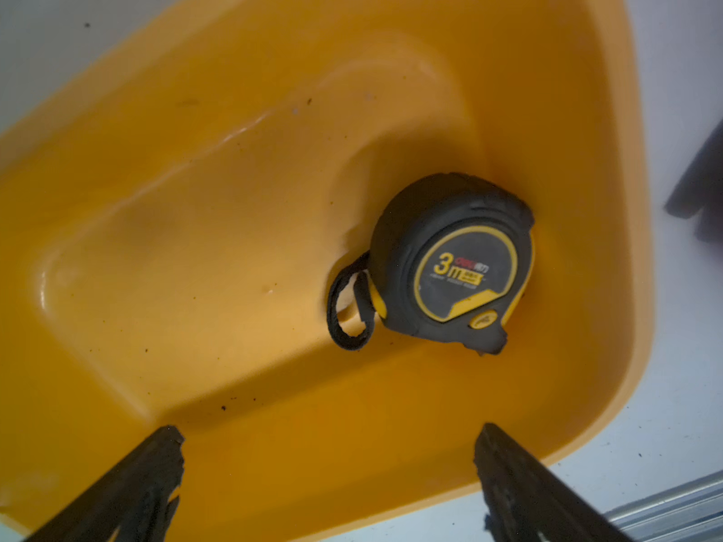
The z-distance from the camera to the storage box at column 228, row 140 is 11.6 cm.
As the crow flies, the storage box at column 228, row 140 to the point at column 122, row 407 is 15.5 cm.
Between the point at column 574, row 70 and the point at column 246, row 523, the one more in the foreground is the point at column 574, row 70.
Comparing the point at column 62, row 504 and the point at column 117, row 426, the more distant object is the point at column 117, row 426.
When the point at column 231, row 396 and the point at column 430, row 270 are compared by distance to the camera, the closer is the point at column 430, row 270.
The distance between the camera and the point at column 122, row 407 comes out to 16.1 cm.
